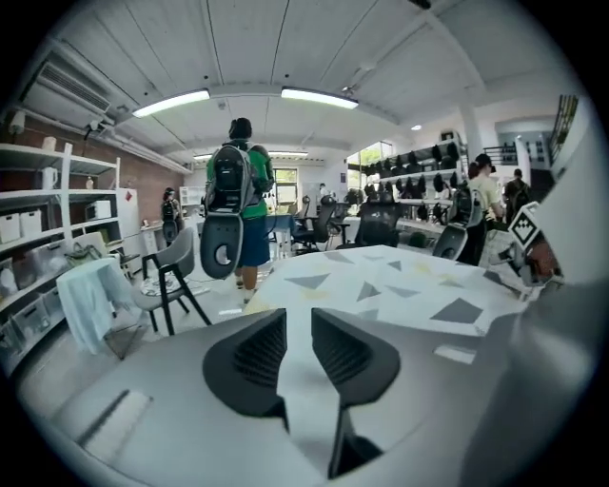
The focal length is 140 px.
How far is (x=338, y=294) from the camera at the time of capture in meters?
0.26

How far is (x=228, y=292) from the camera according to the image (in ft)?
4.57

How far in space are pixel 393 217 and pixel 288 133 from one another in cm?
335.3

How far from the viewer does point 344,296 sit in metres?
0.25

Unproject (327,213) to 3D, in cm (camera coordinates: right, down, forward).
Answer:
(43.5, -41.9, 223.1)

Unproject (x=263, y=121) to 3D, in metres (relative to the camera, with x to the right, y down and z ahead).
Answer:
(-0.819, -2.606, 2.552)

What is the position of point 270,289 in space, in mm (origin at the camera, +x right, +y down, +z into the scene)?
(-61, 102, 279)

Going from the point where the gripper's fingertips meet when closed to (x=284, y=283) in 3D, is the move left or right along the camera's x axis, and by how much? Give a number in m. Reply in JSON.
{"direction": "left", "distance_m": 0.044}

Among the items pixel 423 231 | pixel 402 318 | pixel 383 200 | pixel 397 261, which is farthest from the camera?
pixel 423 231

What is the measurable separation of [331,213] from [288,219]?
69.3 cm

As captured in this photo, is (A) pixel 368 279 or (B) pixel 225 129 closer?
(A) pixel 368 279

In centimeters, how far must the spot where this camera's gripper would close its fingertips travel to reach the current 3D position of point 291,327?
10.6

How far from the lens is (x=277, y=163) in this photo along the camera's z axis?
4.99 metres

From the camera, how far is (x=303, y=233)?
2213 millimetres

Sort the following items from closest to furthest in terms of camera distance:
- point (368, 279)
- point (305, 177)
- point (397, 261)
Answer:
point (368, 279) → point (397, 261) → point (305, 177)

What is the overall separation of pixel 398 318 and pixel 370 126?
396.1 centimetres

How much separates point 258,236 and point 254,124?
3075 millimetres

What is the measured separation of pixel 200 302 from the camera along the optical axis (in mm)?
1186

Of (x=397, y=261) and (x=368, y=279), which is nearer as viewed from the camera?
(x=368, y=279)

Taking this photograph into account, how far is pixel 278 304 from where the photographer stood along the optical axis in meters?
0.23

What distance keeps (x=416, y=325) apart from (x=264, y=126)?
3.91m

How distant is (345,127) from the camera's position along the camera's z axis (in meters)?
2.89

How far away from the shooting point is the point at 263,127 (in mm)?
2813

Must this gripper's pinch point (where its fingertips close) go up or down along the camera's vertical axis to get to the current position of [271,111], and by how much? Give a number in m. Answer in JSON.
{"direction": "up", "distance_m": 2.602}

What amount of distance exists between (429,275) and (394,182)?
2623 millimetres

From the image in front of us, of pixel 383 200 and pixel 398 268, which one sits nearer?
pixel 398 268

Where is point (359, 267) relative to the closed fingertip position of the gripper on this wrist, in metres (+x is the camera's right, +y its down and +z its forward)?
(0.148, 0.021, 0.249)
